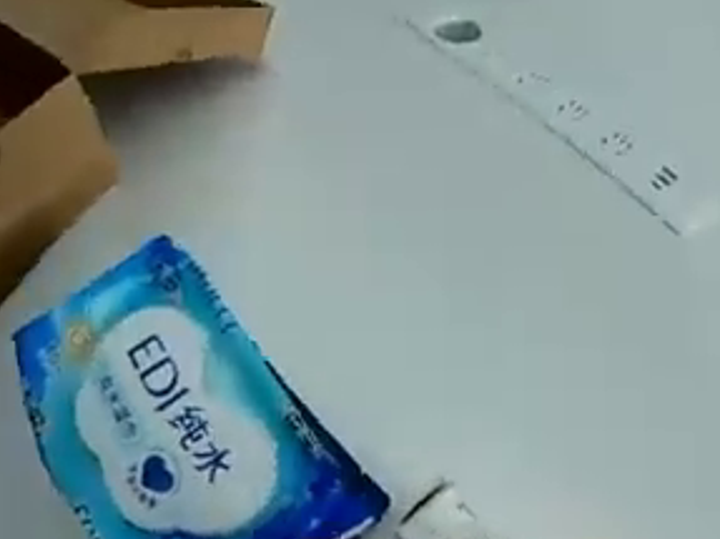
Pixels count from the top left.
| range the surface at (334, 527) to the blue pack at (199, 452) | 0.063 m |
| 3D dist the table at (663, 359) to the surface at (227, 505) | 0.229 m |
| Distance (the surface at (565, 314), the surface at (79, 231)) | 0.305 m |
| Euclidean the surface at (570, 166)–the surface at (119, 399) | 0.297 m |
